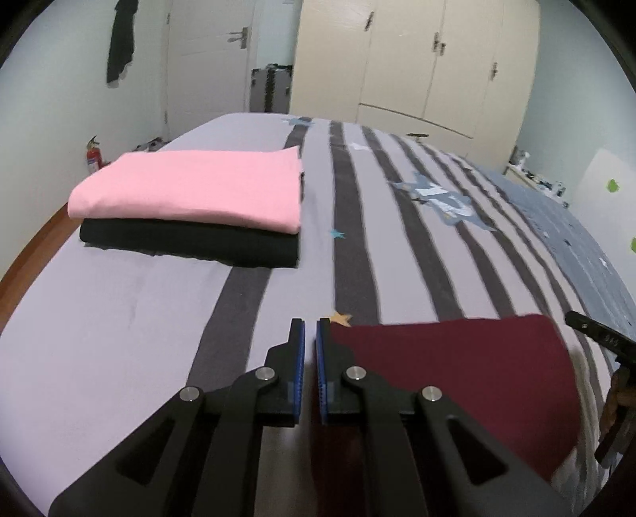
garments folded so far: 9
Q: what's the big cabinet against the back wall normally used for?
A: it's normally used for storing clothes and other belongings.
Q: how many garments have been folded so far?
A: 9 garments have been folded so far.
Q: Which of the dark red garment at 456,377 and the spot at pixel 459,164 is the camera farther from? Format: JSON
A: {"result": "spot at pixel 459,164"}
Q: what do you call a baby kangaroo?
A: a joey
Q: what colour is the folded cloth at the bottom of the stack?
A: the bottom one is black.
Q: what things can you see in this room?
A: a bed, folded cloths, wardrobe, door, fire extinguisher, gripper
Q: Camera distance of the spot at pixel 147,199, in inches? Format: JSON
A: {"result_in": 7.9}
